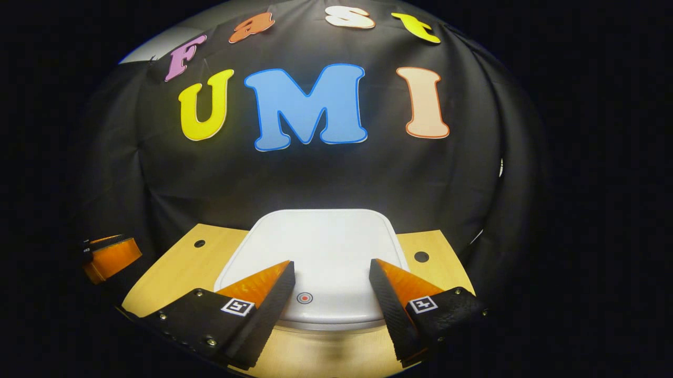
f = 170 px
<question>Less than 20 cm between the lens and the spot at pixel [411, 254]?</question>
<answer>No.</answer>
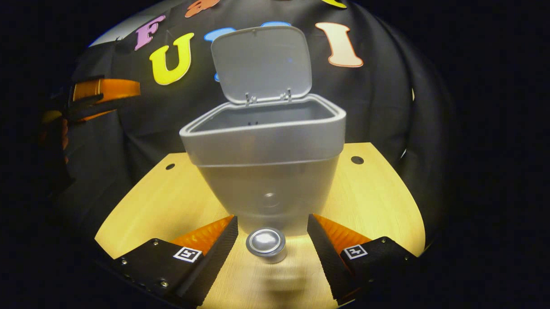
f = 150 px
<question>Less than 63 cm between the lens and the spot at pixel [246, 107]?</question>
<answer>Yes.</answer>
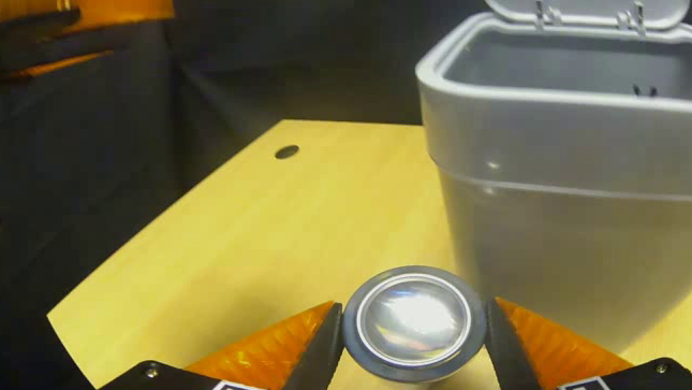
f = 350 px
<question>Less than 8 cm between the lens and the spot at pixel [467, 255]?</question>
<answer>No.</answer>
